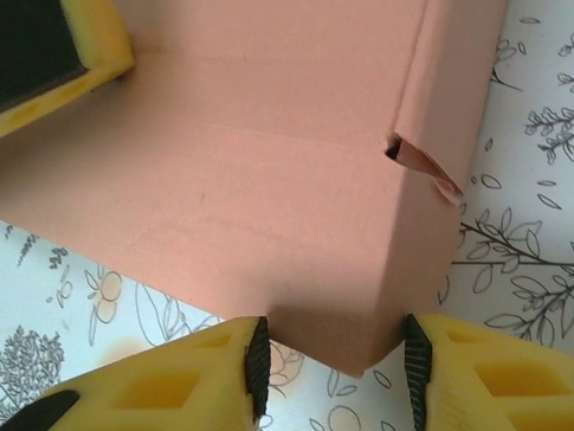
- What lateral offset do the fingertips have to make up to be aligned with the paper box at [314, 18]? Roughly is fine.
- Just about 5 millimetres left.
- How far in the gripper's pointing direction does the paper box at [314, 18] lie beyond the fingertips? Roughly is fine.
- The paper box at [314, 18]: 36 millimetres.
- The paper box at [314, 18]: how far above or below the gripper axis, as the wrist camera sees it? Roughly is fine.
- Approximately 57 millimetres up.
